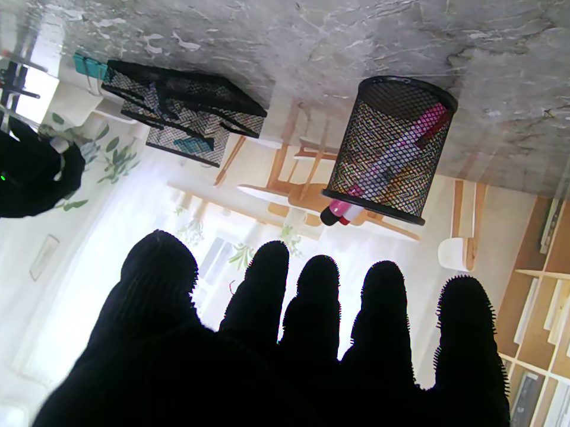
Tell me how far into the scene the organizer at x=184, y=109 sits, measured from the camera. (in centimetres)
Its depth is about 43.9 cm.

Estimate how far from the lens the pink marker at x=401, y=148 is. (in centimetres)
It's about 24.8 cm away.

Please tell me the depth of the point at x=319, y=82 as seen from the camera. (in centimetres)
It's 29.5 cm away.

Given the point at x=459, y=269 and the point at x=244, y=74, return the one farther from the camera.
The point at x=459, y=269, by depth.

